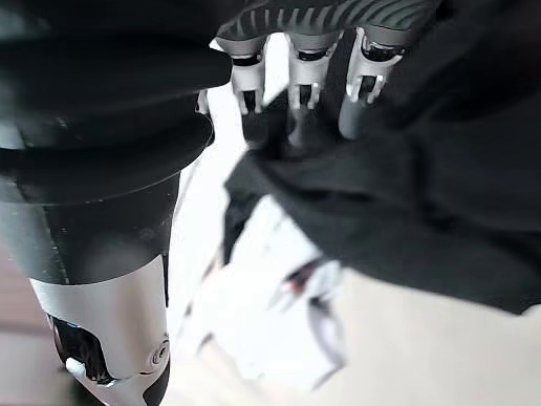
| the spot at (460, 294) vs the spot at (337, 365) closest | The spot at (460, 294). |
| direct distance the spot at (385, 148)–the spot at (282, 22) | 17.2 cm. |
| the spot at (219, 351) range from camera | 47.0 cm. |
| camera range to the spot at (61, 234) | 6.0 cm. |
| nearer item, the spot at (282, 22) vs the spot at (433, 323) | The spot at (282, 22). |
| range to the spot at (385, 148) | 24.3 cm. |
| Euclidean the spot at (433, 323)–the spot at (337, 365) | 10.4 cm. |
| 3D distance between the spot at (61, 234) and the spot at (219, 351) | 46.4 cm. |
